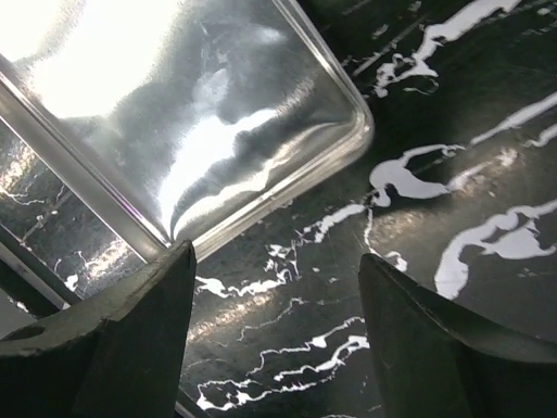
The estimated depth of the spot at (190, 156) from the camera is 0.17 m.
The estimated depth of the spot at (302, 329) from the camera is 0.20 m.
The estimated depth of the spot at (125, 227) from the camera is 0.20 m.
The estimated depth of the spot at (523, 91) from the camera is 0.13 m.
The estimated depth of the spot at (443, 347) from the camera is 0.07 m.
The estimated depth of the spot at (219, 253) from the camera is 0.19 m.
